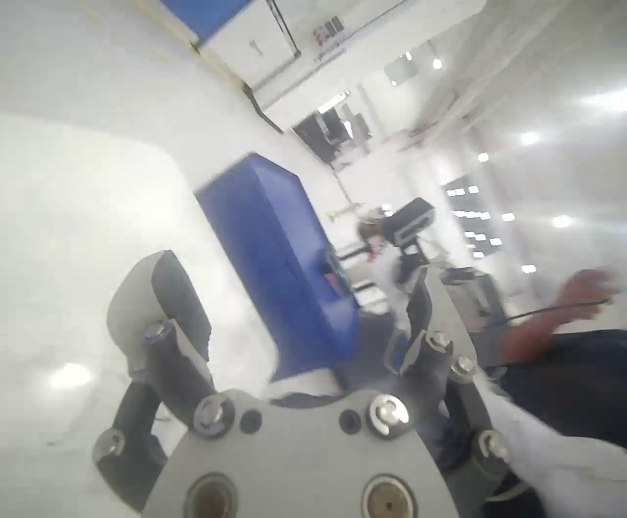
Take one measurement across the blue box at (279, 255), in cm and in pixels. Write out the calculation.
True span: about 63.6 cm
Edge pixels: (240, 160), (326, 368)
Apparent span = sqrt((326 - 240)^2 + (368 - 160)^2) = 225 px
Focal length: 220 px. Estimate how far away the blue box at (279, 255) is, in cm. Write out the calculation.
Depth = focal length * true span / apparent span = 220 * 63.6 / 225 = 62.2 cm
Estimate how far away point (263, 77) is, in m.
3.127
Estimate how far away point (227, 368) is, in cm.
43.8
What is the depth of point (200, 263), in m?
0.500
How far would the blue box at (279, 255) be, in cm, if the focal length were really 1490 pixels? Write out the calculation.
Depth = focal length * true span / apparent span = 1490 * 63.6 / 225 = 421.2 cm
